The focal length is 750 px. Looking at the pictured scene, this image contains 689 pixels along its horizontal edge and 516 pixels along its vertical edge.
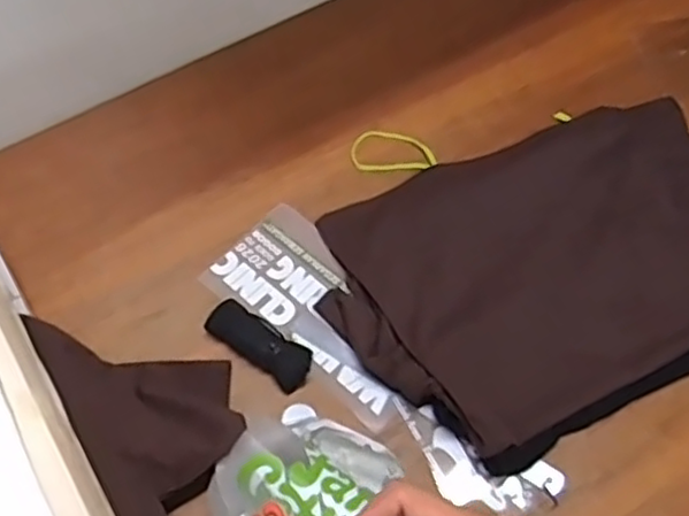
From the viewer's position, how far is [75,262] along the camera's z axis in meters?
0.899

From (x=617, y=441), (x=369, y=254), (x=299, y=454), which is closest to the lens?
(x=299, y=454)

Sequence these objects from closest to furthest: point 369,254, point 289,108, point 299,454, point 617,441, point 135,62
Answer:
point 299,454 < point 617,441 < point 369,254 < point 289,108 < point 135,62

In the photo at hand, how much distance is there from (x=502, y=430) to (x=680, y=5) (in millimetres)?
820

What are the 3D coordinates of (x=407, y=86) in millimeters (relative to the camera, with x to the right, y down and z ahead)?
(90, -246, 1070)

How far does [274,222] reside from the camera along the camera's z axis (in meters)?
0.939

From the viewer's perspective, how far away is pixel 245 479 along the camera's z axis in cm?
70.6

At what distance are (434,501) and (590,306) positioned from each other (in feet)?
1.988

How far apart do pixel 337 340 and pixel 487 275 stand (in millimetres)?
199

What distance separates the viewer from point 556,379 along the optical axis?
838 mm

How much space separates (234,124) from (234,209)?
14.6cm

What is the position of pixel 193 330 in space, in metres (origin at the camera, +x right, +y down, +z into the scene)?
(-0.173, 0.083, 0.849)

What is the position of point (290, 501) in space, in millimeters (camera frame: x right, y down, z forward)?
(-50, 222, 683)

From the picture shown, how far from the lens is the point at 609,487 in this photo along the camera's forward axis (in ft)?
2.587

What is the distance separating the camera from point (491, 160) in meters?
1.010

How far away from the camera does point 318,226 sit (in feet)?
3.078

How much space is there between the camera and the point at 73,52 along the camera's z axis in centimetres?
118.2

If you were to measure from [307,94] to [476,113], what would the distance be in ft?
0.786

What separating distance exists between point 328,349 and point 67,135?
1.564ft

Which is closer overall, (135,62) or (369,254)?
(369,254)

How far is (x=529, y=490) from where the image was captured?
77.5 centimetres

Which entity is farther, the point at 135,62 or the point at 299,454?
the point at 135,62
